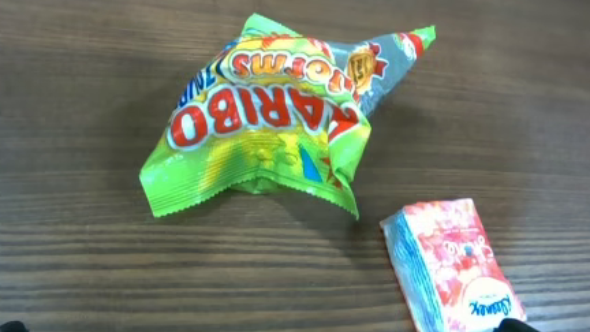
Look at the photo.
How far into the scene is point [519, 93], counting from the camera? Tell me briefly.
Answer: Depth: 38.6 cm.
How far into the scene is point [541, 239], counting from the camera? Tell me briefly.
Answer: Depth: 30.1 cm.
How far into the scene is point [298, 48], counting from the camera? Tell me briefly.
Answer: Depth: 20.0 cm.
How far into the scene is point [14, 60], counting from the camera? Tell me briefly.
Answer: Depth: 24.9 cm.
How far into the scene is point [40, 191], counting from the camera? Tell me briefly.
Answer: Depth: 21.2 cm.
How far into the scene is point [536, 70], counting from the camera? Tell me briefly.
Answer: Depth: 41.4 cm.
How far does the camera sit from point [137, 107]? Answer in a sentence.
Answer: The depth is 25.8 cm.
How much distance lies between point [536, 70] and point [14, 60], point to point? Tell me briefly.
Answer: About 41.3 cm, straight-line.
